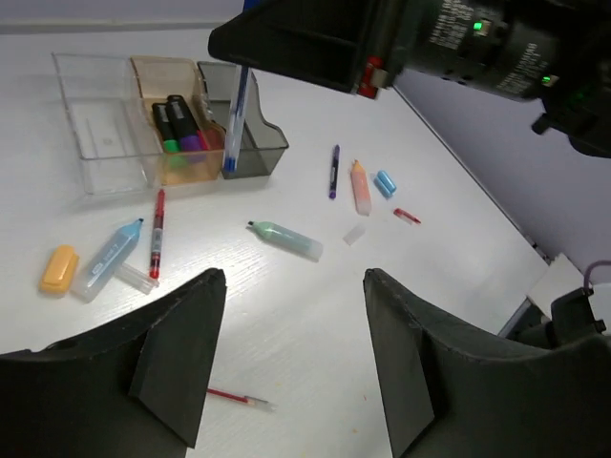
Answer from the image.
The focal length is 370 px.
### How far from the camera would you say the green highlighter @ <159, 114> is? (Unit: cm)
The green highlighter @ <159, 114> sits about 49.3 cm away.

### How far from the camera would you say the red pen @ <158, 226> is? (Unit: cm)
The red pen @ <158, 226> sits about 41.8 cm away.

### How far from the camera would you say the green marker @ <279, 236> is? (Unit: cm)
The green marker @ <279, 236> sits about 47.5 cm away.

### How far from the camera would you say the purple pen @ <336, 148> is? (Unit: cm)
The purple pen @ <336, 148> sits about 62.4 cm away.

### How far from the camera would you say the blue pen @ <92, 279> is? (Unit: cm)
The blue pen @ <92, 279> sits about 35.8 cm away.

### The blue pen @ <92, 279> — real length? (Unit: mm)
Maybe 101 mm.

